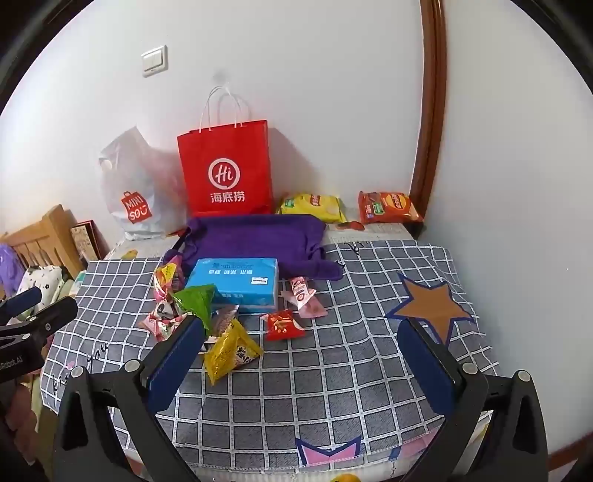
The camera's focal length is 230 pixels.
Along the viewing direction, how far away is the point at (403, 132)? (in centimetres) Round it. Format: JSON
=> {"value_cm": 58}
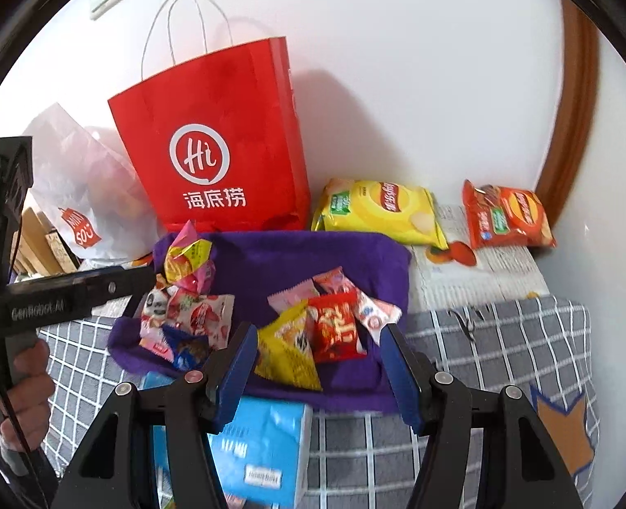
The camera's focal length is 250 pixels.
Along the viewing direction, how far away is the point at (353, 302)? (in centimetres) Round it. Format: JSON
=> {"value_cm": 24}
